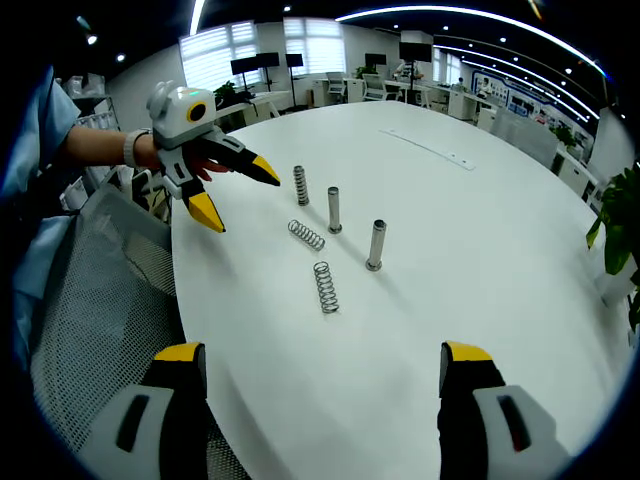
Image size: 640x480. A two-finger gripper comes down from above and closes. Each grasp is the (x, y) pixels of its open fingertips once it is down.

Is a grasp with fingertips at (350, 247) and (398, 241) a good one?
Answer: Yes

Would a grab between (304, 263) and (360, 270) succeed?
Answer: No

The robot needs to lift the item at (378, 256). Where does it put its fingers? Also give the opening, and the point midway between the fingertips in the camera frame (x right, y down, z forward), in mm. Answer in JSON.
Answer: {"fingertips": [[349, 243], [402, 250]], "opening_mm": 52, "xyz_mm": [51, 0, 202]}

